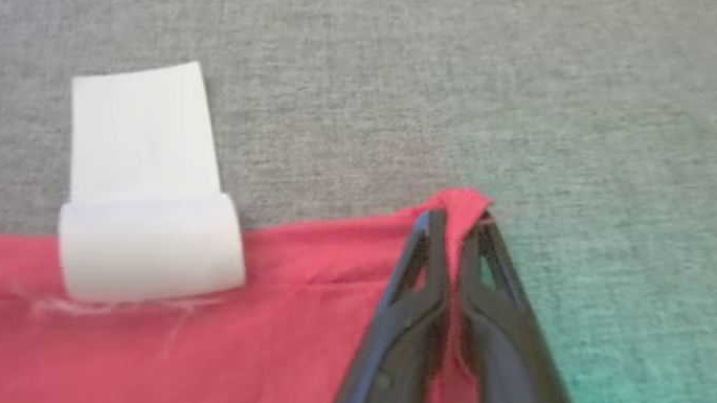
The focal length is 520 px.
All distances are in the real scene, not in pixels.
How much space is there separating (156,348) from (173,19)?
2.99 inches

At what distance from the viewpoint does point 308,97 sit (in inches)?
4.61

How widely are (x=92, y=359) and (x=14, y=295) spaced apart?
0.019 meters

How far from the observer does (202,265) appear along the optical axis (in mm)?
95

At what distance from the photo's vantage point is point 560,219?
10.3 cm

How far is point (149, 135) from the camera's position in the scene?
0.377 feet

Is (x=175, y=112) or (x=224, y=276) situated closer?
(x=224, y=276)

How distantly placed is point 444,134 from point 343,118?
0.88 inches

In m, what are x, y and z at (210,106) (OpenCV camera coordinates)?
(-0.031, -0.021, 0.118)

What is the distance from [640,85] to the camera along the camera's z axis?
0.114 m

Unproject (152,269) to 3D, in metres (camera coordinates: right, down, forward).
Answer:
(-0.035, 0.012, 0.095)

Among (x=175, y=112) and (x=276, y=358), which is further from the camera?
(x=175, y=112)

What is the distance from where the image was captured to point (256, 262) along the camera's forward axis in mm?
101

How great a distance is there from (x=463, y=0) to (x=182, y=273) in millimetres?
90

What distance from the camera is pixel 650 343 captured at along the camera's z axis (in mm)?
94

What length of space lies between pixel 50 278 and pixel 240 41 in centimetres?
6.2

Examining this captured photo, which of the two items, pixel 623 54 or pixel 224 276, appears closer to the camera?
pixel 224 276

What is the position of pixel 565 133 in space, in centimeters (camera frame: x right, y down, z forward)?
(4.6, -1.5, 11.0)

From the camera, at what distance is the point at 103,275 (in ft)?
0.311

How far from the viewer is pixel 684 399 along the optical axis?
3.56 inches
